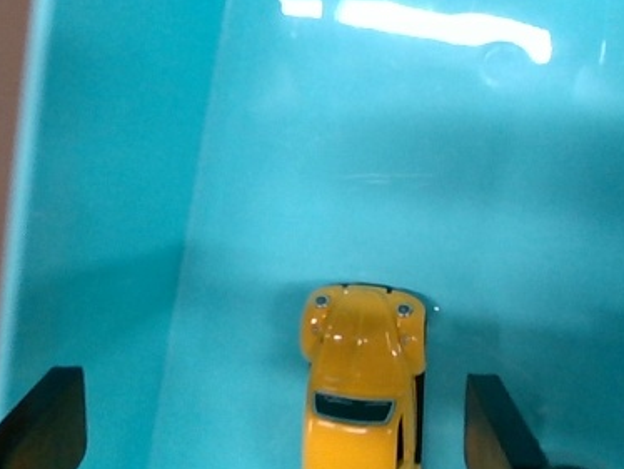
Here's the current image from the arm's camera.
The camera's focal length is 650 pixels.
How far does the teal bin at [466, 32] sit from the gripper fingertips, in cm? A rough figure will do.
Close to 16 cm.

How far would my fingertips travel in a straight line to get to the yellow beetle car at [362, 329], in cm? A rough figure will do.
Around 8 cm, I'd say.

